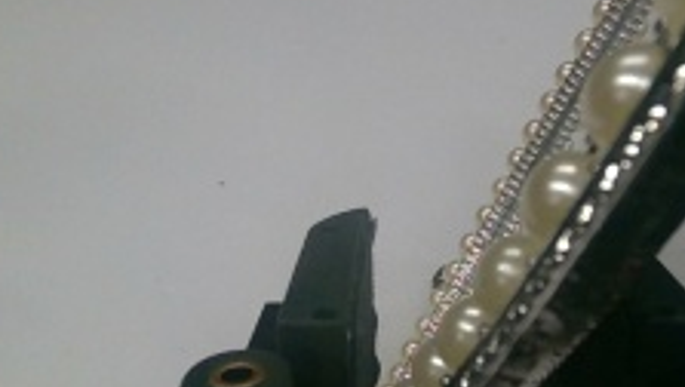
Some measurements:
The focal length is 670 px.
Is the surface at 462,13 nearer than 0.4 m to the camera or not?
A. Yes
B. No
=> A
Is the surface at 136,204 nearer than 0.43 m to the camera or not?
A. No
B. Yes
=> B
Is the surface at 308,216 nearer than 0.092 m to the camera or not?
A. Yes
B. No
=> B
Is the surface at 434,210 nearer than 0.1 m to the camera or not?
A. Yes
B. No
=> B
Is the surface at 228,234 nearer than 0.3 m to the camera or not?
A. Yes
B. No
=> A
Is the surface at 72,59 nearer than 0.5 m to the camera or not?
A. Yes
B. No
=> A
